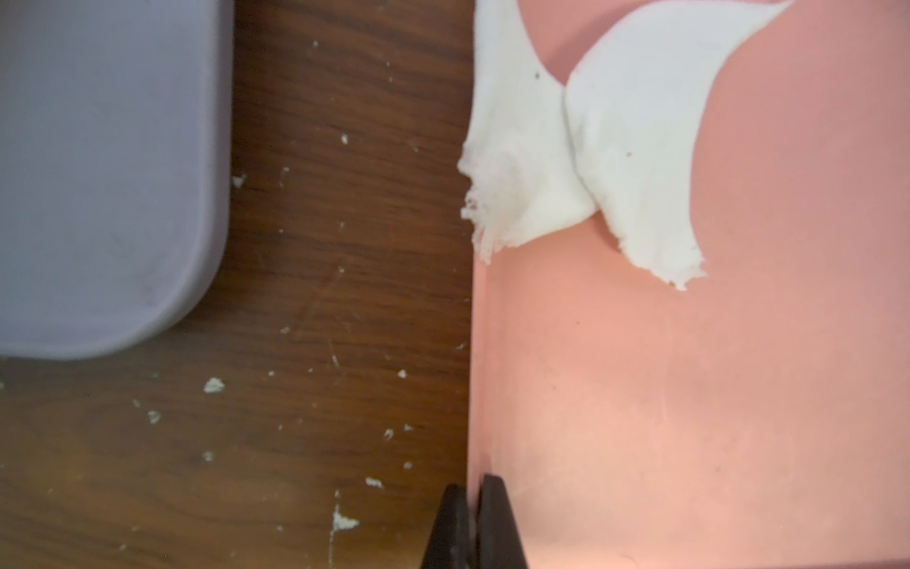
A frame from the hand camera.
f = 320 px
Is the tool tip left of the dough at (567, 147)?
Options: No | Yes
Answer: Yes
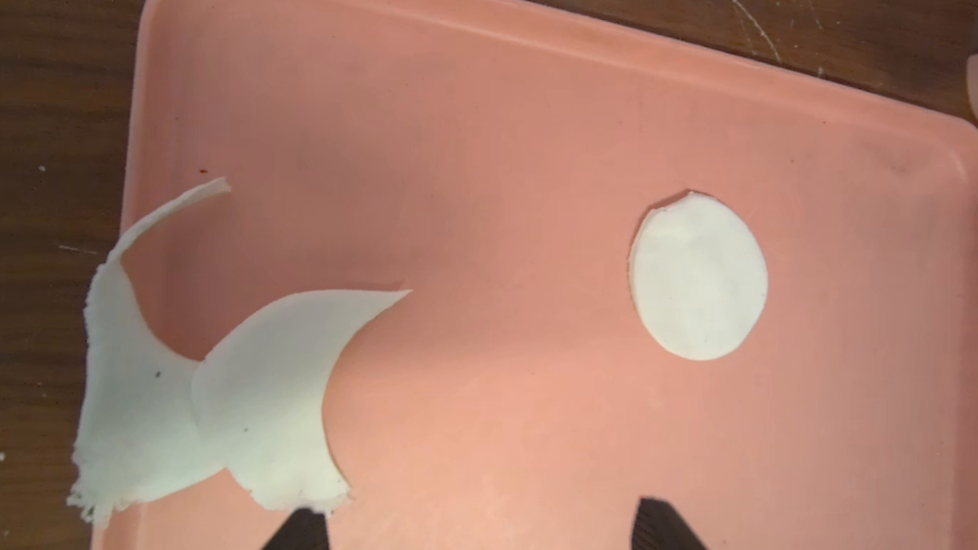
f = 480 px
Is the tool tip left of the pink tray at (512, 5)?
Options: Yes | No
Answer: Yes
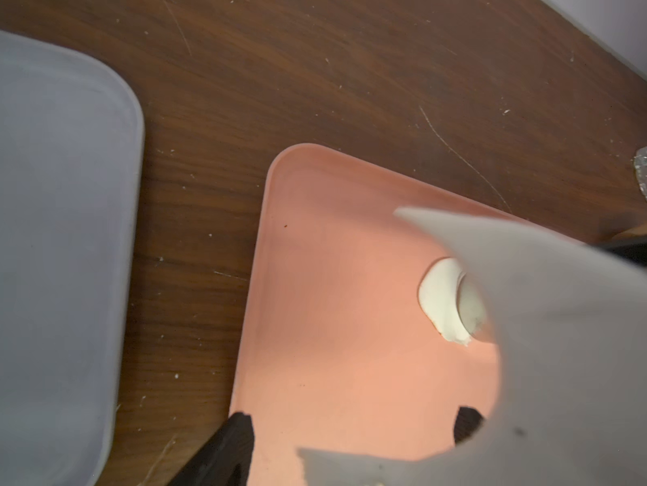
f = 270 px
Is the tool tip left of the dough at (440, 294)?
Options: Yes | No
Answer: Yes
